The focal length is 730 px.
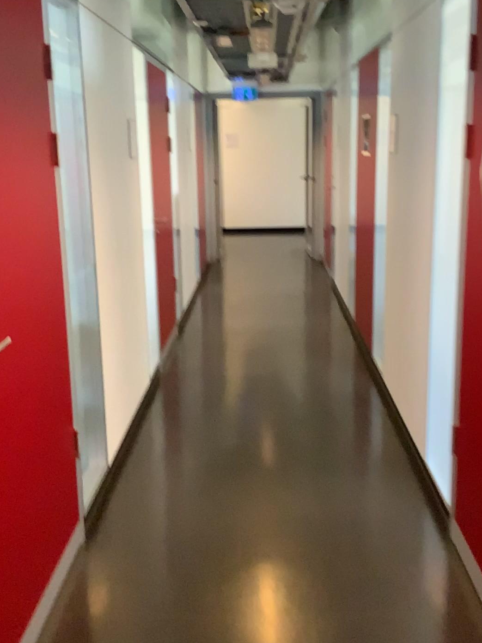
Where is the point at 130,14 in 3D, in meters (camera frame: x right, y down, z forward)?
(-0.62, -1.73, 4.09)

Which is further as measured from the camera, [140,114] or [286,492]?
[140,114]

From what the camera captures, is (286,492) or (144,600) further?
(286,492)

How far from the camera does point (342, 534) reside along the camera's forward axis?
299 cm

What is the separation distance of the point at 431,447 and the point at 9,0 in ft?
7.73

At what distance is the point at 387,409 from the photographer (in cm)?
425

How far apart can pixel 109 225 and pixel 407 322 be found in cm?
164

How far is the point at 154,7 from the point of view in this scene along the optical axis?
4.85 m

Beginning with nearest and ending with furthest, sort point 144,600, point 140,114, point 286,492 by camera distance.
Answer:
1. point 144,600
2. point 286,492
3. point 140,114

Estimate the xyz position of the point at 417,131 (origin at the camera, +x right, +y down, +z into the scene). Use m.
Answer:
(0.84, -0.90, 3.45)

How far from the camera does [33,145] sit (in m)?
2.42

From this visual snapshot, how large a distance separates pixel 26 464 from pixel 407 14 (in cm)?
276

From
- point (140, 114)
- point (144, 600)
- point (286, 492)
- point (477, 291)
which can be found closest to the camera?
point (477, 291)

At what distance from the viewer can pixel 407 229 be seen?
12.6 feet

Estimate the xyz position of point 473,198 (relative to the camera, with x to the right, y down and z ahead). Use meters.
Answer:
(0.74, -0.39, 2.32)

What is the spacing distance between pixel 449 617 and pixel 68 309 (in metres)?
1.86

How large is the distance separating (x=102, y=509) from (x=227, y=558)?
67 centimetres

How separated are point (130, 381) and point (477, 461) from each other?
7.26 ft

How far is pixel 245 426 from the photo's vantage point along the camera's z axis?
409 centimetres

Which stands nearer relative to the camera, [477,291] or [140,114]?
[477,291]

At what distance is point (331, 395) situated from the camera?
4.50 meters

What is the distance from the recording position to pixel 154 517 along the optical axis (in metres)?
3.16

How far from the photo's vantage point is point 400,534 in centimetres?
298
